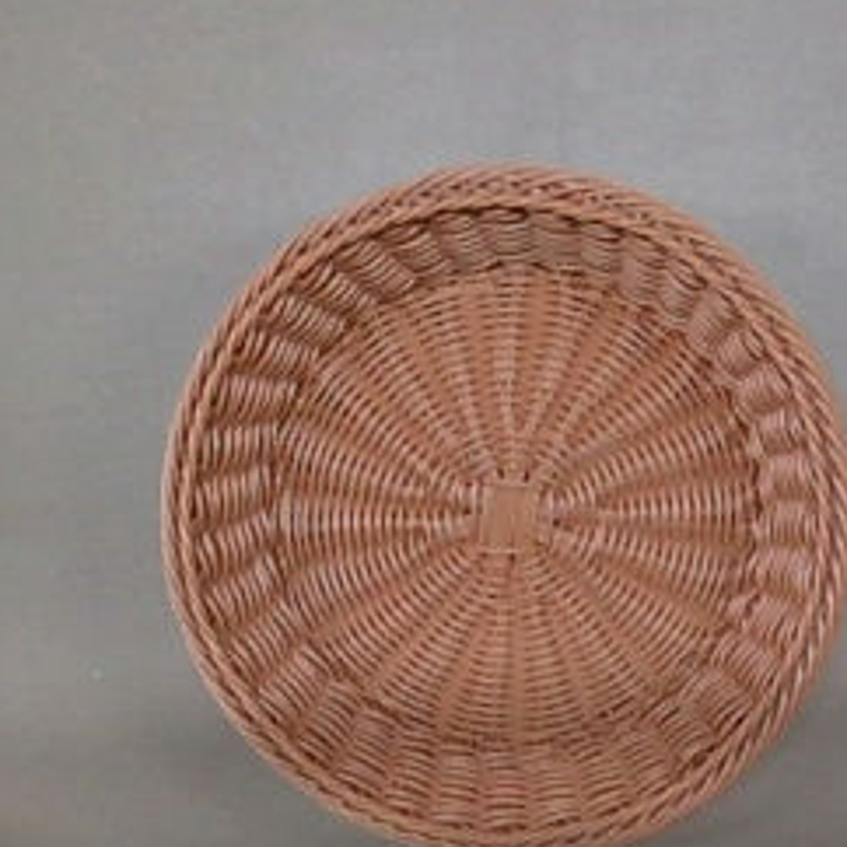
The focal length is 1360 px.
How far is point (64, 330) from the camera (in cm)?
61.3
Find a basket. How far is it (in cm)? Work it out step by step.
Location: (505, 484)
Opposite edges: (265, 270), (752, 757)
Size in the image = √((752 - 265)² + (757 - 270)²) = 689 px
Actual size ≈ 28.9 cm
Depth = focal length · actual size / size in the image = 1360 · 28.9 / 689 = 57.0 cm
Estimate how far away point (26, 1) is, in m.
0.593
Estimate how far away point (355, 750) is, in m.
0.617
